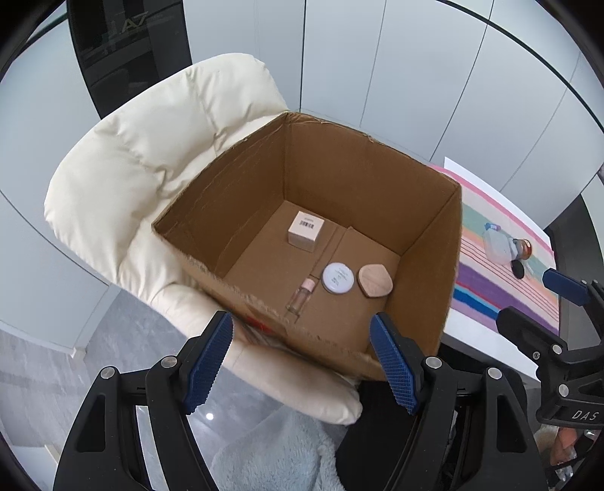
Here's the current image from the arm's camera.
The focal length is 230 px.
Query: Please verify whether the lens is less than 20cm from the beige powder puff @ 375,280. (yes/no)
Result: no
Query: How far off is the round white compact @ 338,278 from whoever took this picture, in cm? A rough figure will do. Digits only.
Result: 40
Query: How far is the small barcoded carton @ 306,230 to the cream padded chair @ 151,151, in cm? A rough figure will do. Digits only.
Result: 30
Query: What's the depth of the surface at 207,241 in this frame, in cm? A rough figure will do. Digits only.
Result: 32
Query: Looking at this photo, what's the depth of the open cardboard box @ 362,181, in cm? A rough figure will do. Digits only.
Result: 36
Query: If I drew a straight line from the pink cap @ 308,284 to the round white compact @ 338,278, how long would it be, in cm? A rough figure will do. Digits only.
Result: 5
Query: Please tell me the depth of the pink cap @ 308,284 as seen from the camera. (in cm) A rough figure will do. Digits only.
Result: 39
Query: Which lies at a shorter distance from the camera: the surface at 223,130 or the cream padded chair @ 151,151?
Result: cream padded chair @ 151,151
